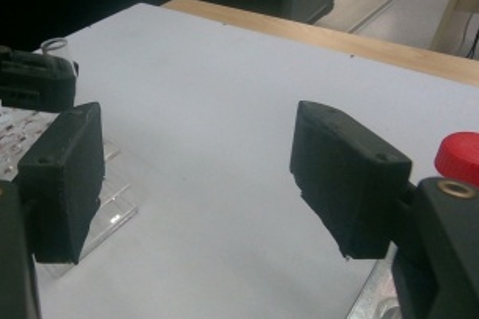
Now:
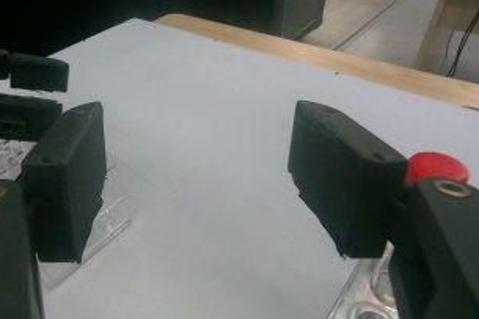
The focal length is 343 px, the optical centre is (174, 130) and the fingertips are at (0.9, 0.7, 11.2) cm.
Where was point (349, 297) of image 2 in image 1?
[372, 289]
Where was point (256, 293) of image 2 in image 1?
[270, 284]
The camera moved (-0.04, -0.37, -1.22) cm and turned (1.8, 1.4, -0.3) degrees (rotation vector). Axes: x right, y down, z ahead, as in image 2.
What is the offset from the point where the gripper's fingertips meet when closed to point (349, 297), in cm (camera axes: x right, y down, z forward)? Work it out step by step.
Match in image 1: (372, 289)
Lens distortion: small
Corrected for the turn = (372, 289) rotated by (-1.8, -1.4, 0.3) degrees = (363, 301)
Disparity in x = 363 - 349 = 14 px
Pixels from centre = 363 - 174 = 189 px
Depth = (focal length * move right - pixels from centre * move ahead) / disparity = (343 * (-0.04) - 189 * (-1.22)) / 14 = (-13.72 - (-230.58)) / 14 = 216.86 / 14 = 15.5 cm
Right of the camera = (x - centre x) * depth / focal length = (349 - 174) * 15.5 / 343 = 7.9 cm
Down from the camera = (y - centre y) * depth / focal length = (297 - 130) * 15.5 / 343 = 7.5 cm
From the fingertips = (right, down, depth) - fingertips = (7.9, 7.5, 15.5) - (0.9, 0.7, 11.2) = (7.0, 6.8, 4.3) cm
Between the fingers? no
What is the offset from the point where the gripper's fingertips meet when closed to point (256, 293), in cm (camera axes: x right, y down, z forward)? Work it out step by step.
Match in image 1: (270, 284)
Lens distortion: small
Corrected for the turn = (270, 284) rotated by (-1.8, -1.4, 0.3) degrees = (262, 297)
Disparity in x = 262 - 256 = 6 px, too small to triangulate
Depth ~ 23.6 cm
Right of the camera = (x - centre x) * depth / focal length = (256 - 174) * 23.6 / 343 = 5.6 cm
Down from the camera = (y - centre y) * depth / focal length = (293 - 130) * 23.6 / 343 = 11.2 cm
From the fingertips = (right, down, depth) - fingertips = (5.6, 11.2, 23.6) - (0.9, 0.7, 11.2) = (4.7, 10.5, 12.4) cm
Between the fingers? no
